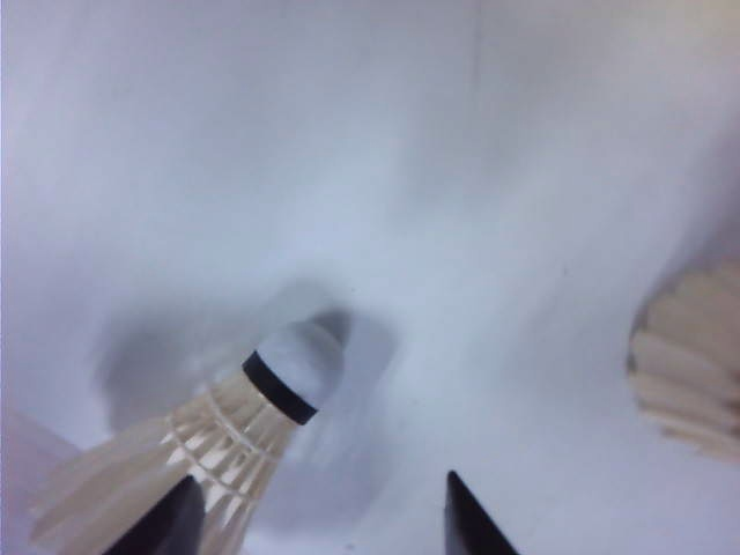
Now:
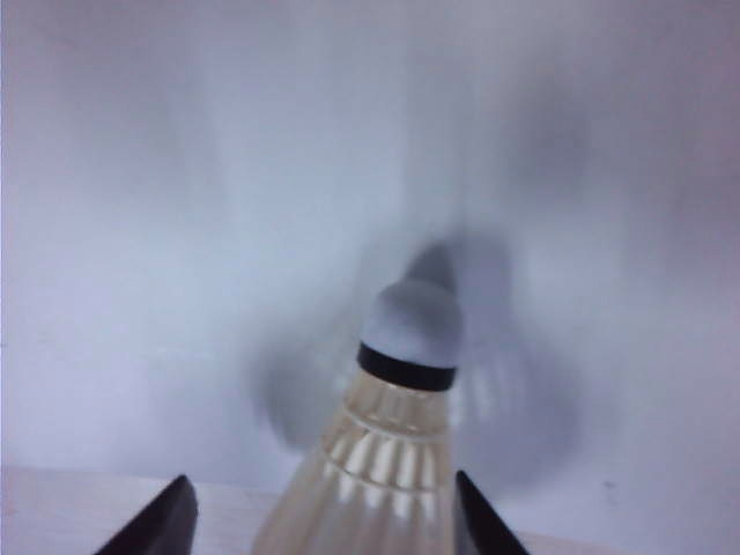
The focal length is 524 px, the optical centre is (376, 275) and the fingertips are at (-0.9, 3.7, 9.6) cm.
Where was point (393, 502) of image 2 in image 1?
[211, 489]
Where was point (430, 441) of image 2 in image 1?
[266, 458]
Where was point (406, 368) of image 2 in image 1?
[288, 395]
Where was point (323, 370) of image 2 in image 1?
[187, 370]
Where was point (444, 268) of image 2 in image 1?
[342, 329]
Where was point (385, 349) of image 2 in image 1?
[284, 377]
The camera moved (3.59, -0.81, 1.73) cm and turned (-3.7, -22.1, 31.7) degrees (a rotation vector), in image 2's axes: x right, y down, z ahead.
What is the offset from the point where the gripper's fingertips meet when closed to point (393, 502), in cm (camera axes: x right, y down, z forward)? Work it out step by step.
Same point in image 1: (211, 489)
Lens distortion: small
Corrected for the turn = (211, 489) rotated by (3.7, 22.1, -31.7) degrees = (533, 450)
Disparity in x = 533 - 393 = 140 px
Pixels from centre = 533 - 376 = 157 px
Depth = (focal length * move right - pixels from centre * move ahead) / disparity = (524 * 3.59 - 157 * 1.73) / 140 = (1881.16 - 271.61) / 140 = 1609.55 / 140 = 11.5 cm
Right of the camera = (x - centre x) * depth / focal length = (393 - 376) * 11.5 / 524 = 0.4 cm
Down from the camera = (y - centre y) * depth / focal length = (502 - 275) * 11.5 / 524 = 5.0 cm
From the fingertips = (right, down, depth) - fingertips = (0.4, 5.0, 11.5) - (-0.9, 3.7, 9.6) = (1.3, 1.3, 1.9) cm
If I closed now, would that point be between the fingertips? no
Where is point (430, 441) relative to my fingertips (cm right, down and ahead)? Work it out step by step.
Same point in image 1: (266, 458)
Lens distortion: small
Corrected for the turn = (266, 458) rotated by (3.7, 22.1, -31.7) degrees = (566, 402)
Disparity in x = 566 - 430 = 136 px
Pixels from centre = 566 - 376 = 190 px
Depth = (focal length * move right - pixels from centre * move ahead) / disparity = (524 * 3.59 - 190 * 1.73) / 136 = (1881.16 - 328.7) / 136 = 1552.46 / 136 = 11.4 cm
Right of the camera = (x - centre x) * depth / focal length = (430 - 376) * 11.4 / 524 = 1.2 cm
Down from the camera = (y - centre y) * depth / focal length = (441 - 275) * 11.4 / 524 = 3.6 cm
From the fingertips = (right, down, depth) - fingertips = (1.2, 3.6, 11.4) - (-0.9, 3.7, 9.6) = (2.1, -0.1, 1.8) cm
If I closed now, would that point be between the fingertips? no
